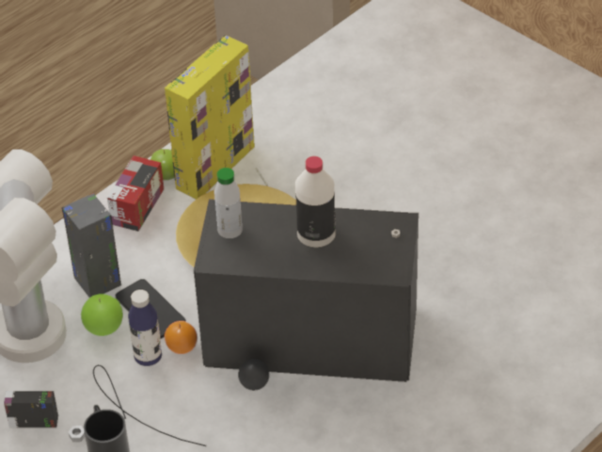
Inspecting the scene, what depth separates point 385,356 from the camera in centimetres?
325.7

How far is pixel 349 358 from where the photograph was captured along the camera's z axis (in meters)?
3.272

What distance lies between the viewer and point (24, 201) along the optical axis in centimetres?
321.1

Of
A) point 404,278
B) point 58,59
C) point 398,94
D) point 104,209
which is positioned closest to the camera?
point 404,278

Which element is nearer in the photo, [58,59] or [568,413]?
[568,413]

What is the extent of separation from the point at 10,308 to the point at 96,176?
165.0 cm

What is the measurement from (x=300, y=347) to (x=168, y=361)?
0.257 metres

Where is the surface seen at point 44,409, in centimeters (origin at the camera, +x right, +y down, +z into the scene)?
(-44.8, 32.0, 321.4)

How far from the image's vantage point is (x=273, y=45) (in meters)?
5.018

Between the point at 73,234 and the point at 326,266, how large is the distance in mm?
510

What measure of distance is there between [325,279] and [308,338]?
156mm

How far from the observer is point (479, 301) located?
3.430 metres

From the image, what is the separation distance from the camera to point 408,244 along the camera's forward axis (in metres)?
3.189

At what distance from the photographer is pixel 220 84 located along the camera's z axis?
352.2cm

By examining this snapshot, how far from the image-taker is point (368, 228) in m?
3.218

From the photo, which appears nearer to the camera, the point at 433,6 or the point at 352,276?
the point at 352,276

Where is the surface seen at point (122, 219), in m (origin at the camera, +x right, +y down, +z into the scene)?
(-0.347, -0.012, 3.575)

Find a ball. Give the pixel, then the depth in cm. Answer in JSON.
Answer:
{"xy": [253, 374], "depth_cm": 325.9}
